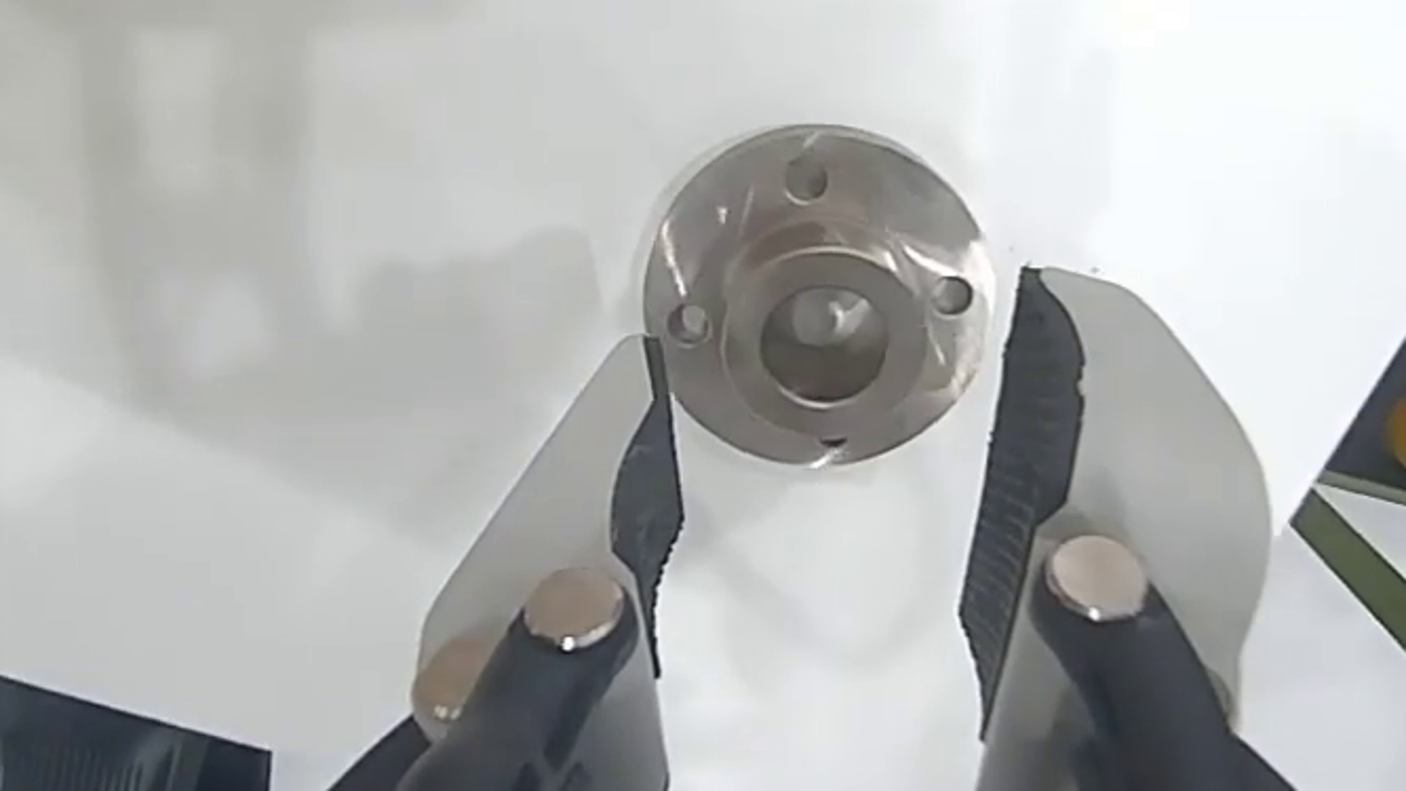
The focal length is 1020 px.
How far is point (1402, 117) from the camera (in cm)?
16.1
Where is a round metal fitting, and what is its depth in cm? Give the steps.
Location: (814, 287)
Edges: (793, 463), (841, 129)
Size in pixels = sqrt((841 - 793)**2 + (463 - 129)**2) = 337 px
Real size ~ 5.4 cm
Depth = focal length * real size / size in pixels = 1020 * 5.4 / 337 = 16.3 cm
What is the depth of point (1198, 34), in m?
0.154
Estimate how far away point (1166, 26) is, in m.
0.153
